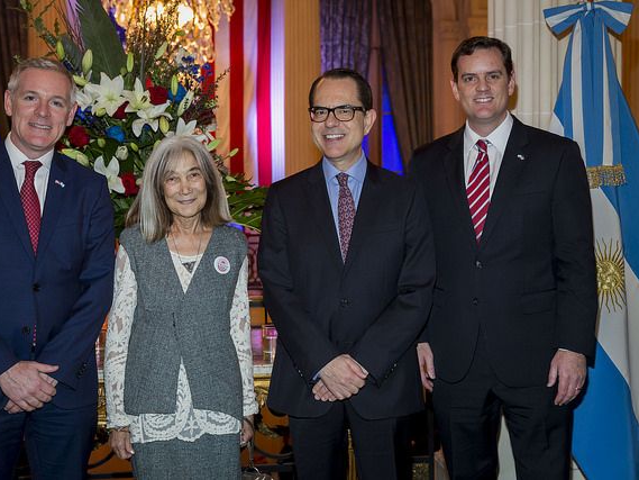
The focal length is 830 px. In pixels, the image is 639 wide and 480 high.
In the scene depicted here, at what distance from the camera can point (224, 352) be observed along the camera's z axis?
2726 mm

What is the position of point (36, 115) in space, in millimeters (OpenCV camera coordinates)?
(-953, -420, 2768)

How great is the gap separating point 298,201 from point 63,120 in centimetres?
86

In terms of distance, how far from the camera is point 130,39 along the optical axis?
137 inches

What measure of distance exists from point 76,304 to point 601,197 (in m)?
2.15

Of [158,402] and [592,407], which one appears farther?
[592,407]

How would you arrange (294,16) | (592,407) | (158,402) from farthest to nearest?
1. (294,16)
2. (592,407)
3. (158,402)

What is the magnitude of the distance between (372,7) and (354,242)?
7.99m

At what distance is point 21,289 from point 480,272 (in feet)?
5.06

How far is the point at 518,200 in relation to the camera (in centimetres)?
288

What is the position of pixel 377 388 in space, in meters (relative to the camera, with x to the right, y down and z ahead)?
(0.19, 0.49, 2.71)

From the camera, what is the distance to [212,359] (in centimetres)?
270

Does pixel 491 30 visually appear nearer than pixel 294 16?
Yes

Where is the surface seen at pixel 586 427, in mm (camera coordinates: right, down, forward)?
(1100, 772, 3416)

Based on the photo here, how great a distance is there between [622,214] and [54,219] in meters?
2.29

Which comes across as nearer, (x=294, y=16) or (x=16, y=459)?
(x=16, y=459)

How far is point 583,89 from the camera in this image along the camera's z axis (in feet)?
11.6

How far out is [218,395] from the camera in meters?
2.68

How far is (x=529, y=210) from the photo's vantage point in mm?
2868

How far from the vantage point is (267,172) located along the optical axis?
31.7ft

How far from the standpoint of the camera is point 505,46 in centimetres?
302

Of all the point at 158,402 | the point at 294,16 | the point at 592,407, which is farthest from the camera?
the point at 294,16

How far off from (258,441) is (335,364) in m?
2.84
